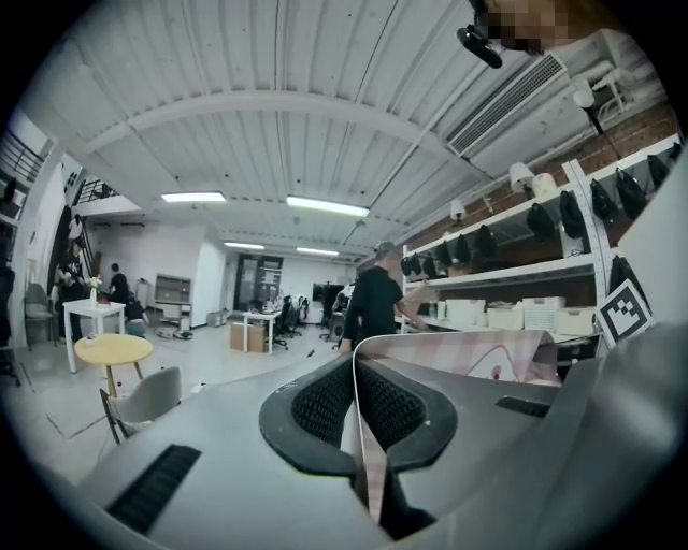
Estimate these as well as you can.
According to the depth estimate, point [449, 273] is 1.44 m from the camera.
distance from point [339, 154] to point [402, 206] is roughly 1.49 m
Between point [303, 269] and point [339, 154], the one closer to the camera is point [339, 154].
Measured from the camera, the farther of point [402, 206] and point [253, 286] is point [253, 286].
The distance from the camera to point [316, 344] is 3.59 m.
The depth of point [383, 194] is 2.43 m.
